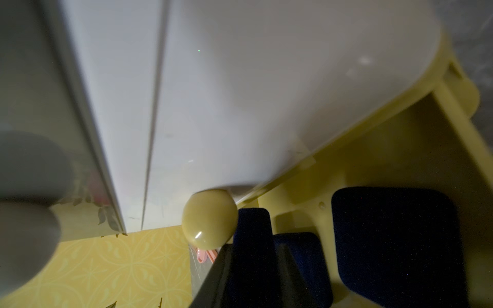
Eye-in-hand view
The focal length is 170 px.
(1) For a two-finger grasp, how wide is the yellow knob?
Solution: about 2.9 centimetres
(2) At what distance from the camera does the yellow knob appear?
Solution: about 8.4 centimetres
